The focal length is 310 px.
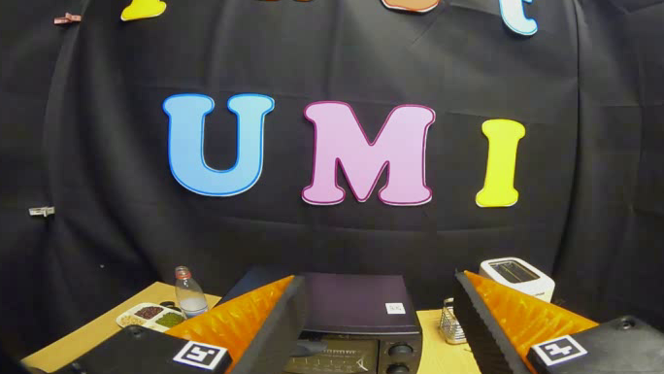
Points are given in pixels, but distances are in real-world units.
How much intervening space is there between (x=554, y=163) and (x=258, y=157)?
874 mm

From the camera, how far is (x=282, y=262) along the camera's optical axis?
86.8 centimetres

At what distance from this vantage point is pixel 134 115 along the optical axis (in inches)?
29.98

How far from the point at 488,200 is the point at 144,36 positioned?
1169 millimetres

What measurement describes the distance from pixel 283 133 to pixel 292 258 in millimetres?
395

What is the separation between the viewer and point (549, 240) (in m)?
0.851

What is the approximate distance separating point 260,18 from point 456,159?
0.693 meters

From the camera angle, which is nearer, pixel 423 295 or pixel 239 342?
pixel 239 342

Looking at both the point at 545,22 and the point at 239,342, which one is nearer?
the point at 239,342

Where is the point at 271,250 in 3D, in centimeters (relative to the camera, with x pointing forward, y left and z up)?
(85.9, 17.4, -20.7)

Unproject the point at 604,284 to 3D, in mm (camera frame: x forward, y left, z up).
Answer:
(690, -858, -438)

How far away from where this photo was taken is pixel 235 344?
88 mm

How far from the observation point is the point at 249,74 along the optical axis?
743 millimetres

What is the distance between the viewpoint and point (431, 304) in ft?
2.935

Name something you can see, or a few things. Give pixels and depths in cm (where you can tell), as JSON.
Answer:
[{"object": "small metal grater", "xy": [448, 323], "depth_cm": 68.3}, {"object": "white toaster", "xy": [519, 276], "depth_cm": 65.5}, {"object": "black toaster oven", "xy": [357, 329], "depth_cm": 44.8}, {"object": "clear bottle", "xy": [189, 292]}]

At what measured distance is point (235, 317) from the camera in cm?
10.7

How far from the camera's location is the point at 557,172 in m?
0.797
